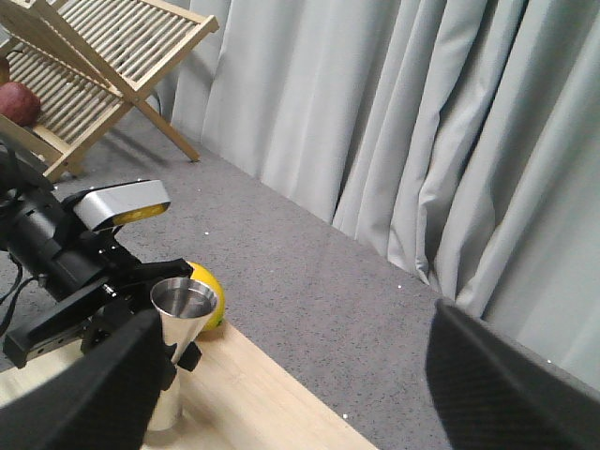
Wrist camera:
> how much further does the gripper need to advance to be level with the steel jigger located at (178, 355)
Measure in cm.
about 18 centimeters
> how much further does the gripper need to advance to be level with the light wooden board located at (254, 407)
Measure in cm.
about 24 centimeters
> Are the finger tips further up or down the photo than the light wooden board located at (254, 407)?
up
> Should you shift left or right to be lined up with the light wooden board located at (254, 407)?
left
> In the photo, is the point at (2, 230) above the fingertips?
yes
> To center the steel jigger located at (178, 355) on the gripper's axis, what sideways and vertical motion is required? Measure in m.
left 0.09 meters, down 0.14 meters
